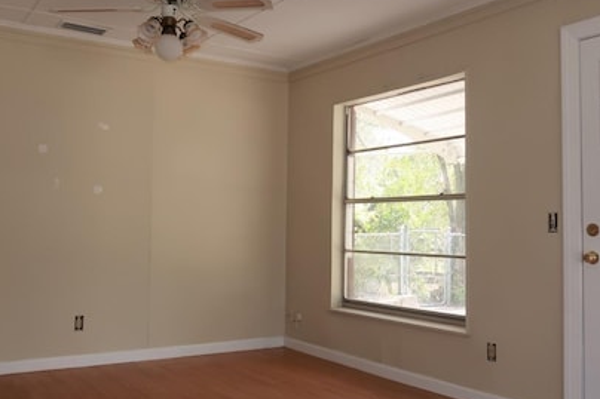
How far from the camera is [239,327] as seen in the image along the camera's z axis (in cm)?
579

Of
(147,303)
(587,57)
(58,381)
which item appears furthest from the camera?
(147,303)

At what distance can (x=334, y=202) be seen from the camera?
558 cm

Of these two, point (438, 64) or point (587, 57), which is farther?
point (438, 64)

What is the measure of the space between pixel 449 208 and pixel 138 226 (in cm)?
254

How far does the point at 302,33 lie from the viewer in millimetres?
4965

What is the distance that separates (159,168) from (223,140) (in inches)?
27.4

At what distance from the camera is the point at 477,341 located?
421 cm

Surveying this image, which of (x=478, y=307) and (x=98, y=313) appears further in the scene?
(x=98, y=313)

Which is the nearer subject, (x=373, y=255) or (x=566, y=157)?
(x=566, y=157)

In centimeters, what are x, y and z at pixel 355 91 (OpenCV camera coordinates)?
(47, -92, 535)

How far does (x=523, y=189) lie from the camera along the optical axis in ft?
13.1

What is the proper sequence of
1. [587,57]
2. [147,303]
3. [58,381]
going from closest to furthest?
1. [587,57]
2. [58,381]
3. [147,303]

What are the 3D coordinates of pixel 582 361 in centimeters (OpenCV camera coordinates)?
(159, 91, 361)

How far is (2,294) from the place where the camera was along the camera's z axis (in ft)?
15.2

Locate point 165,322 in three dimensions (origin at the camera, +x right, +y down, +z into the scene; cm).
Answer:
(-116, 106, 537)

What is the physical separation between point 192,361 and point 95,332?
83 centimetres

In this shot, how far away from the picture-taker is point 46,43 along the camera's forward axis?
4885mm

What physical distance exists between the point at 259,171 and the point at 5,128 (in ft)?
7.47

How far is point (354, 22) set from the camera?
4.72m

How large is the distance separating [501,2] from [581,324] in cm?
207

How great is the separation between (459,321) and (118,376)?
2539 mm

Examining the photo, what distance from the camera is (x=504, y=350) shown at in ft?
13.2
